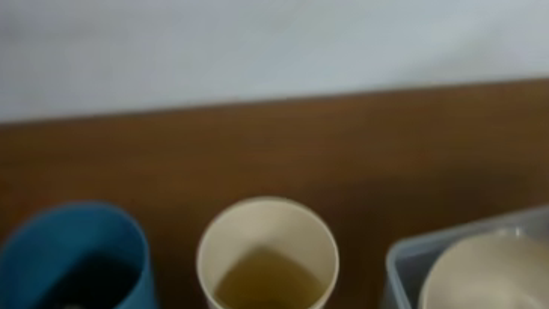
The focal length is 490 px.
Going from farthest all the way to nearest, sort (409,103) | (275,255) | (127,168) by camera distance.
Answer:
(409,103), (127,168), (275,255)

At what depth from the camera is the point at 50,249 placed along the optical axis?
356 mm

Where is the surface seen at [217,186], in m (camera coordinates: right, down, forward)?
(-0.062, 0.036, 0.564)

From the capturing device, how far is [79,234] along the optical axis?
1.183ft

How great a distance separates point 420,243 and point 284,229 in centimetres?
12.5

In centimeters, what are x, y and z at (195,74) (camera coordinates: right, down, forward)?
(-9.3, -9.6, 60.4)

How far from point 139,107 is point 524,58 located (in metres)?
0.532

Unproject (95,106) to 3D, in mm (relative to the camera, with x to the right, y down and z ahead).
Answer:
(-212, -58, 620)

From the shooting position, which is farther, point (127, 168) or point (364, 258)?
point (127, 168)

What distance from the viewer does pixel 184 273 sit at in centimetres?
49.7

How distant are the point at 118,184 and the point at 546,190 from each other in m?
0.505

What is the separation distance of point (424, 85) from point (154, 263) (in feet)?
1.407

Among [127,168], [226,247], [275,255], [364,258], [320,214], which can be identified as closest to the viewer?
[226,247]

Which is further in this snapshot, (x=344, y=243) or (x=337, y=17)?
(x=337, y=17)

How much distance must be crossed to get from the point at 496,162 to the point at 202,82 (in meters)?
0.382

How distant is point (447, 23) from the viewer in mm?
596

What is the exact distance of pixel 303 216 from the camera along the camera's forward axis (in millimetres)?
347

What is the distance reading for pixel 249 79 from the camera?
0.621m

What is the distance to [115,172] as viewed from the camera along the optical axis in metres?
0.574

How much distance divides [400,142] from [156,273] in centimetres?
32.6

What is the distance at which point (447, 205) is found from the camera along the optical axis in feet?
1.807

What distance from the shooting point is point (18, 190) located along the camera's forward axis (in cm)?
55.7

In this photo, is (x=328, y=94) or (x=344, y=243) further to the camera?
(x=328, y=94)
